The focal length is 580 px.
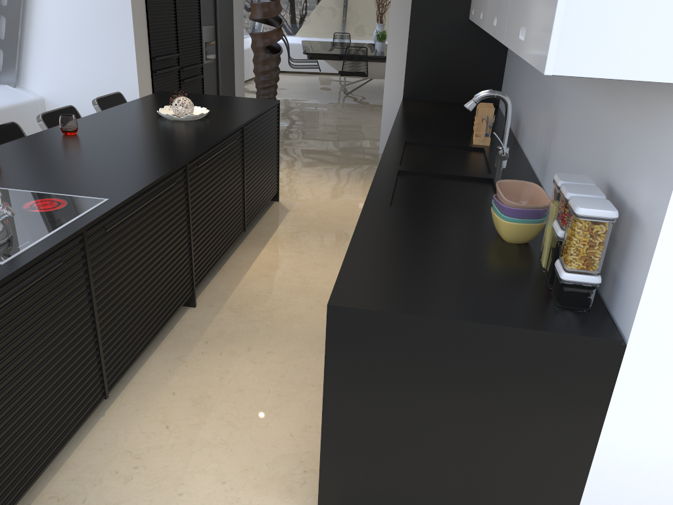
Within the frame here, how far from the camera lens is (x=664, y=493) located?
1803 mm

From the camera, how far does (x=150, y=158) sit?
9.66 ft

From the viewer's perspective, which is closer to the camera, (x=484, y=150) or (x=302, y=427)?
(x=302, y=427)

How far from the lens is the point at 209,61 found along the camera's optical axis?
265 inches

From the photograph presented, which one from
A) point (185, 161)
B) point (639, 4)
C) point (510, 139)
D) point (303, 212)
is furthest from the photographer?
point (303, 212)

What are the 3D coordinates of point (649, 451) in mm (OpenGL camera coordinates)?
(925, -589, -1726)

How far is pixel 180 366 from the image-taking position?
2789 millimetres

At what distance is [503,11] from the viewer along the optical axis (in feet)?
7.56

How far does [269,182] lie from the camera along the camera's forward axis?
4635 mm

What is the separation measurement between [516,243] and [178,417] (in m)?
1.55

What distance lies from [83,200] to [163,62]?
3817 mm

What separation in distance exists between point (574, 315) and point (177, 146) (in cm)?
231

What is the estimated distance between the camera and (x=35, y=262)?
6.08 feet

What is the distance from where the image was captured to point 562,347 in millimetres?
1594

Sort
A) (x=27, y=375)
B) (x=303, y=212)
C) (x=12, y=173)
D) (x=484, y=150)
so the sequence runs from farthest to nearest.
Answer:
(x=303, y=212) → (x=484, y=150) → (x=12, y=173) → (x=27, y=375)

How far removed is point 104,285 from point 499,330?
153 cm

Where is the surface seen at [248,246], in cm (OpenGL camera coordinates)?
(-62, 4, -412)

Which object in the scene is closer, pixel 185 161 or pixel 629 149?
pixel 629 149

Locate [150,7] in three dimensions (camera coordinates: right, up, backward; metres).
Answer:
(-1.70, 2.25, -5.35)

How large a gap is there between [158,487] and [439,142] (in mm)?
2477

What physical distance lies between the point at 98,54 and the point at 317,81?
698cm

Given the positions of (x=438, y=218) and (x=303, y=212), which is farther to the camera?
(x=303, y=212)

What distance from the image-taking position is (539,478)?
1783 millimetres
